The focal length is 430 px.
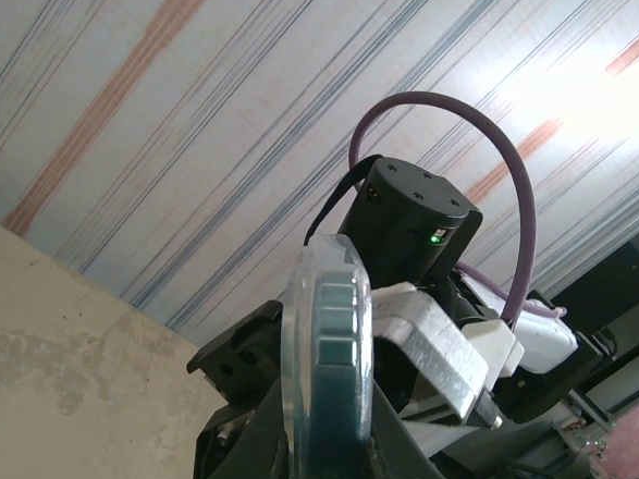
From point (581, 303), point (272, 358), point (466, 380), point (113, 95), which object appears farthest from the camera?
point (581, 303)

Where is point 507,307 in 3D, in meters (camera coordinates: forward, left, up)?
(0.184, -0.082, -0.030)

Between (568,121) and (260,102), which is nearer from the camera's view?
(260,102)

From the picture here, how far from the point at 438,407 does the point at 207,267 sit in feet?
2.085

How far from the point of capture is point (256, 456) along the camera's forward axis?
6.2cm

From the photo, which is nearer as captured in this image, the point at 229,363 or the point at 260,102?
the point at 229,363

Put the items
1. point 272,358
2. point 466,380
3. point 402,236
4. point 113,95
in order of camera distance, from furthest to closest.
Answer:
point 113,95, point 402,236, point 272,358, point 466,380

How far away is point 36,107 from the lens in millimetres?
588

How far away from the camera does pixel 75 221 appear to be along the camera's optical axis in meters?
0.666

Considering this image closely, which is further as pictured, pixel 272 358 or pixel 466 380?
pixel 272 358

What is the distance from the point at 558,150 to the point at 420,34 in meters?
0.319

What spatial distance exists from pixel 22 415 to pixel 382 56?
0.631m

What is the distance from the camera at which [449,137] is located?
68.9 cm

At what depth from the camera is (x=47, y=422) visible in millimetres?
442

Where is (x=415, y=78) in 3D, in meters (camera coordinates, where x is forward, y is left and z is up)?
(0.641, -0.144, 0.242)

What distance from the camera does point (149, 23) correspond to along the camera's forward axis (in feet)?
1.849

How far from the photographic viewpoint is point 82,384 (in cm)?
50.4

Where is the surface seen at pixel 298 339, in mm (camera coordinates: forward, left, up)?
(72, 4, -17)

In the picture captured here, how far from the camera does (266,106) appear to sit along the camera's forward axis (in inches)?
24.82

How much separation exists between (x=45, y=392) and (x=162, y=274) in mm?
286

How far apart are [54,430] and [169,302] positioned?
0.322 m

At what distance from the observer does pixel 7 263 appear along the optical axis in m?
0.548

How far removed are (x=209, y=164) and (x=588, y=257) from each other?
71.2 cm
